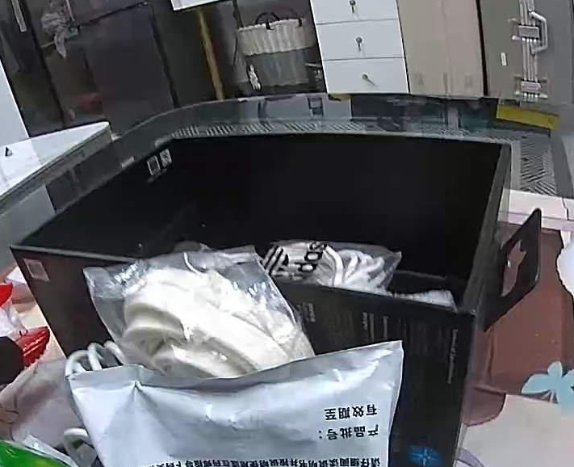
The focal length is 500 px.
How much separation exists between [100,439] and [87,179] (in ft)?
1.726

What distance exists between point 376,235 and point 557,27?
5.548 feet

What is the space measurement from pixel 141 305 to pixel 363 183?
13.2 cm

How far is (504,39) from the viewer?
157.4 cm

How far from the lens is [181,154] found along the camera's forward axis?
268mm

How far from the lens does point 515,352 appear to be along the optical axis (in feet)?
0.612

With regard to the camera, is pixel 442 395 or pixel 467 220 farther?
pixel 467 220

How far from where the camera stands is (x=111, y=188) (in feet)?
0.755

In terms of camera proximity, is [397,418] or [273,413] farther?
[397,418]

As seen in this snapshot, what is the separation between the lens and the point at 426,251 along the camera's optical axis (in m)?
0.230

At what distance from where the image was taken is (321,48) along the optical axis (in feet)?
6.327

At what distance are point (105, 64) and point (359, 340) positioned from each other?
2.571 metres

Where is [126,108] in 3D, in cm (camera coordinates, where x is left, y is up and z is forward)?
(81.1, 67.7, 244.3)

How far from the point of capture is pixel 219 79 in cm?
237.3

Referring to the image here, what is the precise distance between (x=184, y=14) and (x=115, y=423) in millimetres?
2429

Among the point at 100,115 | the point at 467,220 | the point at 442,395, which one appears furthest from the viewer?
the point at 100,115

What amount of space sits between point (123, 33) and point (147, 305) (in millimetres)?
2418

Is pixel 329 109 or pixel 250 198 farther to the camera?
pixel 329 109

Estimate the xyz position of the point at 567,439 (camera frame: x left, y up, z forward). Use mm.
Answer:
(-102, -67, 145)

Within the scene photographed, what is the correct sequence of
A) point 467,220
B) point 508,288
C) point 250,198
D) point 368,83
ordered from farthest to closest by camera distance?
point 368,83
point 250,198
point 467,220
point 508,288

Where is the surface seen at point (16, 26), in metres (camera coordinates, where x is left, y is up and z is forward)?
(1.544, 1.332, 2.475)

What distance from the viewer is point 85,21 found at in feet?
7.346

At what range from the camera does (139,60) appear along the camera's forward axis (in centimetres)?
224.3
